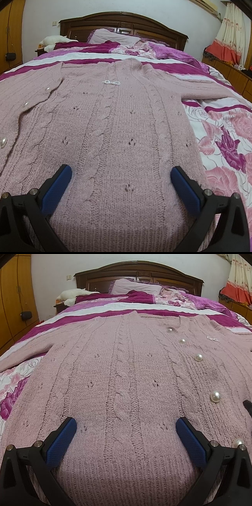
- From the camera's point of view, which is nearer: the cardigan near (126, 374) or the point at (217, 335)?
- The cardigan near (126, 374).
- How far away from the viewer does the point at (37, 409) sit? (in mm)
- 96 millimeters.
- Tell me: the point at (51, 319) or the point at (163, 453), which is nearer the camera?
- The point at (163, 453).
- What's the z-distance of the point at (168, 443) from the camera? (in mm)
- 77 millimeters.
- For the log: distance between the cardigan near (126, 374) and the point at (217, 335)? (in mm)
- 327 millimeters.
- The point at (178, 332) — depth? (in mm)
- 238 millimeters.
